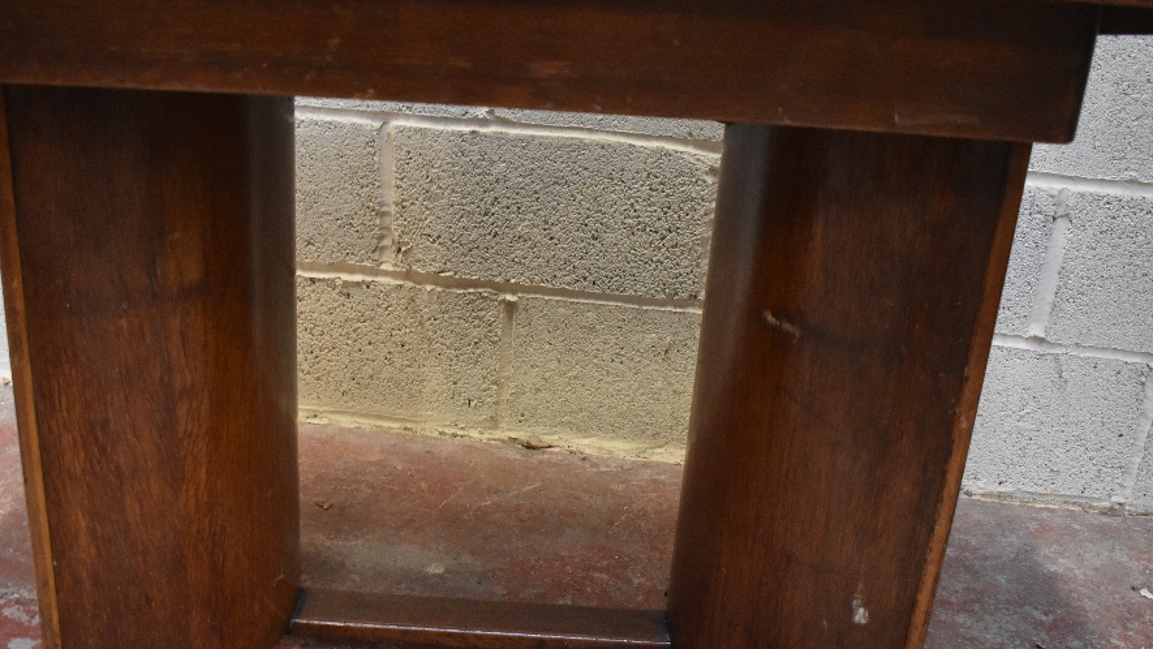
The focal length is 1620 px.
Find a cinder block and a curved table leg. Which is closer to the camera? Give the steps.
Cinder block: at (553, 210), depth ≈ 216.3 cm
Curved table leg: at (830, 439), depth ≈ 150.7 cm
Compare the depths: 150.7 < 216.3
Answer: curved table leg
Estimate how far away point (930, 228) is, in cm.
142.9
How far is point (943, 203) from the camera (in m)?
1.421
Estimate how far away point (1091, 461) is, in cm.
218.2
